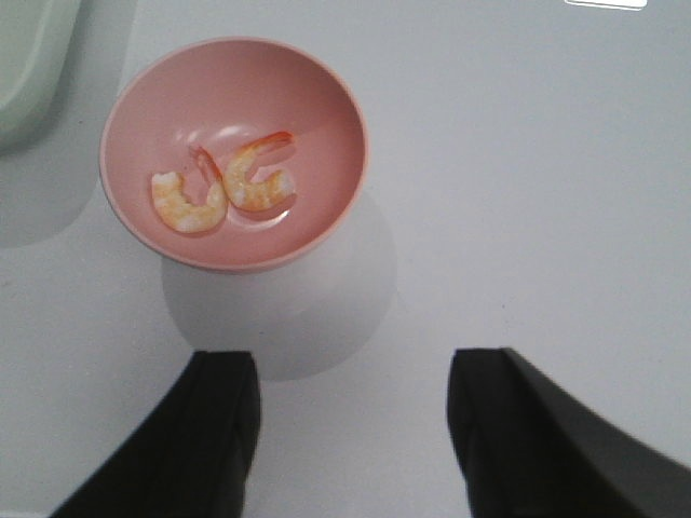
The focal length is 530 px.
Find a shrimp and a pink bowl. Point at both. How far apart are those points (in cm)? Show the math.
Shrimp: at (188, 218), depth ≈ 29.8 cm
Pink bowl: at (217, 94), depth ≈ 30.9 cm
Offset in the image plane ≈ 7.4 cm
Depth offset = 30.9 - 29.8 = 1.1 cm
Straight-line distance = sqrt(offset in the image plane^2 + depth offset^2) = sqrt(7.4^2 + 1.1^2) = 7.5 cm
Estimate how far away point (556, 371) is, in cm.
30.3
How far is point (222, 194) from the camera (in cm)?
31.2
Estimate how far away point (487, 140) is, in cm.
35.1
